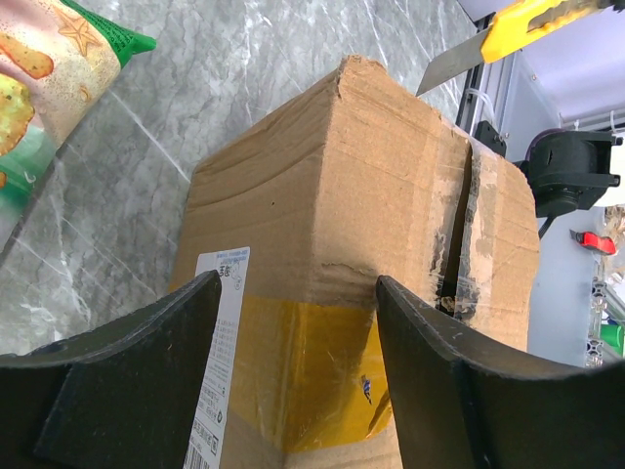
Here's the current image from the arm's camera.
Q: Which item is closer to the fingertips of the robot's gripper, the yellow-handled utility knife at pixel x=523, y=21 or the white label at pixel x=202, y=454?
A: white label
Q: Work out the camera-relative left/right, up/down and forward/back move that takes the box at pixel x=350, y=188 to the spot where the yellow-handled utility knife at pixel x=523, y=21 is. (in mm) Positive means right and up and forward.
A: [+69, +66, +5]
